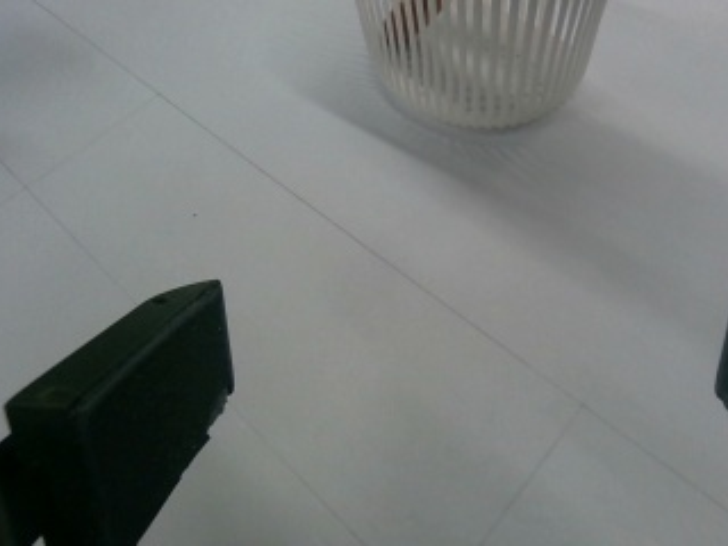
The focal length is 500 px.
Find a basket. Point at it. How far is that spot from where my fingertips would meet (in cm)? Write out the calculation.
Where the fingertips would meet: at (466, 301), depth ~ 11.2 cm
Basket: at (481, 58), depth ~ 22.5 cm
Forward = object depth - fingertip depth = 22.5 - 11.2 = 11.3 cm
Right of the fingertips ~ 1.6 cm
Down from the fingertips ~ -10.4 cm
Straight-line distance = sqrt(forward**2 + right**2 + down**2) = sqrt(11.3**2 + 1.6**2 + (-10.4)**2) = 15.4 cm
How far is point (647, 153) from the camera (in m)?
0.254
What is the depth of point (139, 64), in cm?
32.5
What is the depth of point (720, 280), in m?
0.217
